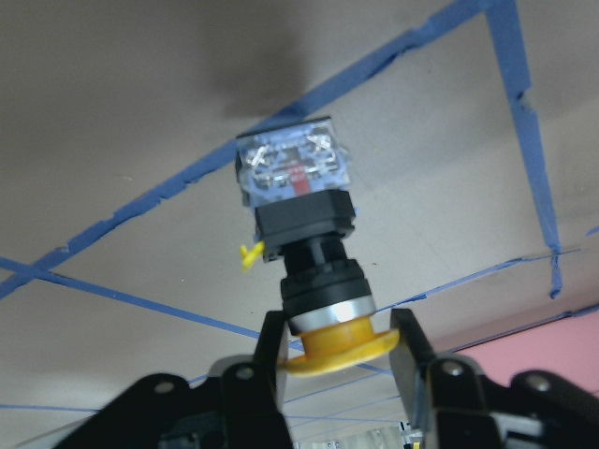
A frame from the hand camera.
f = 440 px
the point at x=128, y=323 camera distance (centimetres)	30
lens-to-point at x=468, y=162 distance (centimetres)	21
nearer item, the point at x=95, y=420 vs the point at x=335, y=71	point at x=95, y=420
the point at x=584, y=81 distance from viewpoint (centimetres)	18
the point at x=138, y=155 depth estimate (centimetres)	17
the point at x=468, y=162 distance from the point at x=584, y=81 (centimetres)	6
Euclidean distance the point at x=335, y=71 to the point at x=95, y=420 (centimetres)	13
